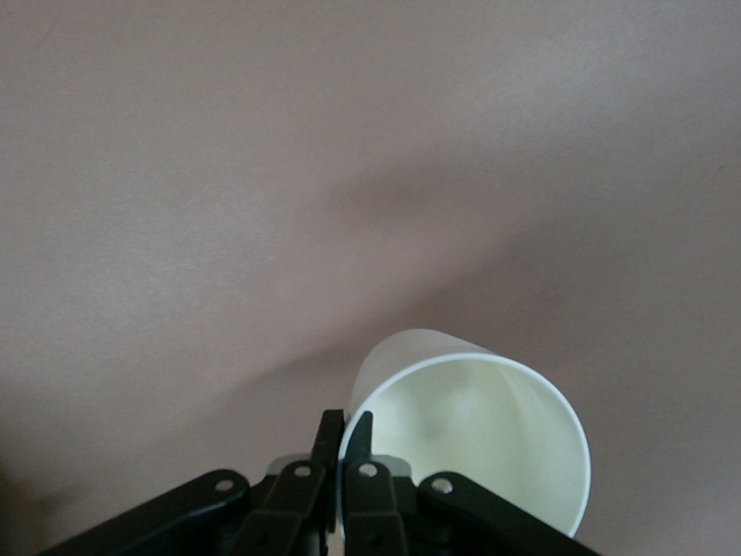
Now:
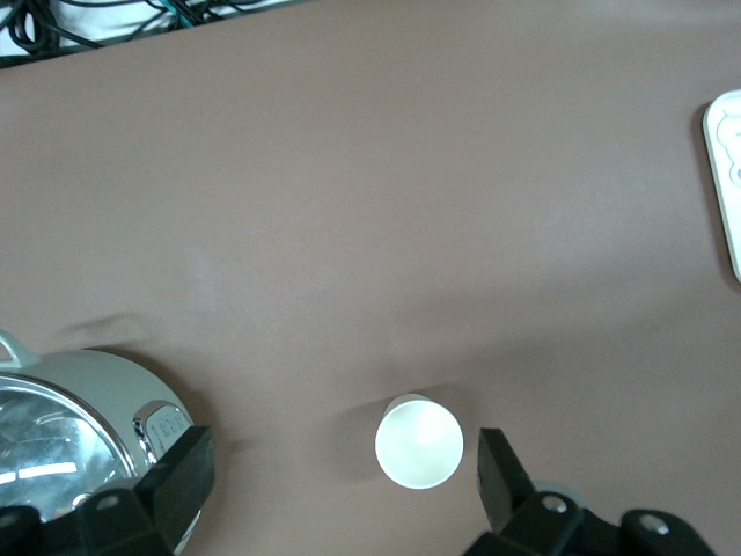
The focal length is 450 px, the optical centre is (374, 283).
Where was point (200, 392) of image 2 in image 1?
out of view
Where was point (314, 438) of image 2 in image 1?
[176, 463]
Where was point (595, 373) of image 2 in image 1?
[625, 264]
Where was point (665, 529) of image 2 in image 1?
on the gripper
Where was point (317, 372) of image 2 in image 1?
[153, 356]
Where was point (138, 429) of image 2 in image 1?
out of view
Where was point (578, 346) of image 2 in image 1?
[593, 225]
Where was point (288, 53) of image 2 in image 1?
out of view
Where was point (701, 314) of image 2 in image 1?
out of view
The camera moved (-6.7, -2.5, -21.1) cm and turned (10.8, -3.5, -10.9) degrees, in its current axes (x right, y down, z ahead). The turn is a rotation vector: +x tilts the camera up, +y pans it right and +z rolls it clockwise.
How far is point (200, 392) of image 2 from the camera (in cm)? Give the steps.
Same point in image 1: out of view, so can't triangulate
Estimated depth: about 47.1 cm
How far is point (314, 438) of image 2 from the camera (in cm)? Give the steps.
Same point in image 1: (176, 463)
Lens distortion: small
Without the rotation = (176, 463) rotated by (-10.8, 3.5, 10.9) degrees = (151, 520)
Parallax in x = 151 - 314 = -163 px
Pixels from centre = 151 - 374 = -223 px
Depth = (focal length * move right - pixels from centre * move ahead) / parallax = (450 * (-6.7) - (-223) * (-21.1)) / (-163) = (-3015 - 4705.3) / (-163) = -7720.3 / (-163) = 47.4 cm
